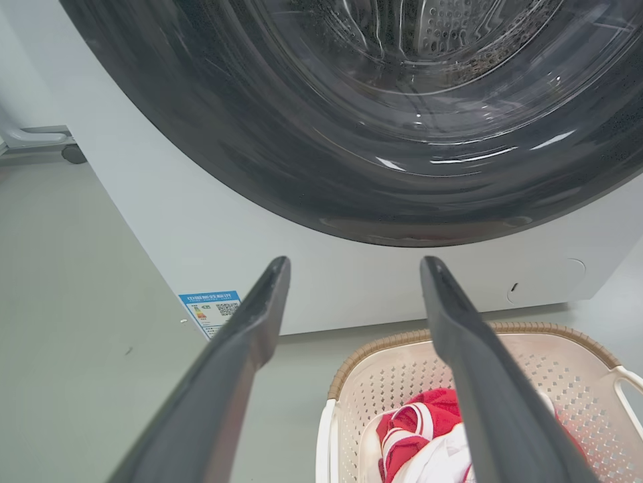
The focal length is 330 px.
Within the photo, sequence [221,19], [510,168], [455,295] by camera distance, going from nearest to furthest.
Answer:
1. [455,295]
2. [221,19]
3. [510,168]

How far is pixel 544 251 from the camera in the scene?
1.187ft

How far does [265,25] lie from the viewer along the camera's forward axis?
8.99 inches

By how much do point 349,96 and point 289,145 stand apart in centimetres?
6.3

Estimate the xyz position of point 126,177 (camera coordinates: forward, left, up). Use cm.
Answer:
(30.9, 17.6, 5.8)

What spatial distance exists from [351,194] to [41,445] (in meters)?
0.54

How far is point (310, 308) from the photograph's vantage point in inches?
17.52

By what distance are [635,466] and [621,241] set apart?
0.24 metres

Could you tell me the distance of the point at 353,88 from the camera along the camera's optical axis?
0.26m

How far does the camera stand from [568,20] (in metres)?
0.25

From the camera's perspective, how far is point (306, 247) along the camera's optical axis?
1.189ft

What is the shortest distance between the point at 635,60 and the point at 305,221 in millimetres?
306

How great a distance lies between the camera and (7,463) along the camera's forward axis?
0.42 meters

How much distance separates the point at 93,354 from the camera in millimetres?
537

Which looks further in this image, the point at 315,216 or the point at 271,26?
the point at 315,216

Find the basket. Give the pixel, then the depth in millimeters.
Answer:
(567, 363), 315 millimeters

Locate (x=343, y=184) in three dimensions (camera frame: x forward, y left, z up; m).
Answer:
(0.280, -0.019, 0.049)

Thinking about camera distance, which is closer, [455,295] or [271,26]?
[455,295]
